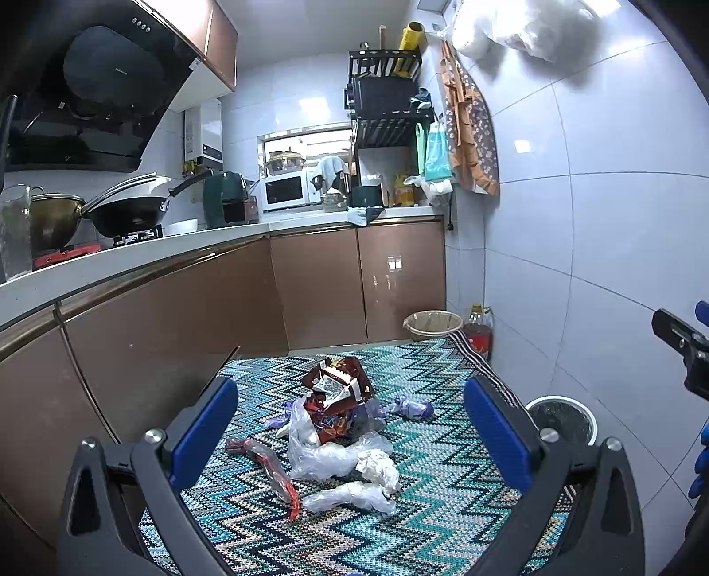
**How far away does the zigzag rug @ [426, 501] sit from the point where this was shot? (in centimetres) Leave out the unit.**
24.9

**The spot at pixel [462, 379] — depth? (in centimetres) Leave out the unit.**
47.6

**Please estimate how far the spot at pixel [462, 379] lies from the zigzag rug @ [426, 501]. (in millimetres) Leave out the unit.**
272

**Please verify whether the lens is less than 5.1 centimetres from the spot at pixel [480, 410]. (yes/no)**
no

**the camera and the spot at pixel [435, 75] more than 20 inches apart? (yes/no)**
yes

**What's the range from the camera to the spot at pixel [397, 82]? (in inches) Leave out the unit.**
45.5

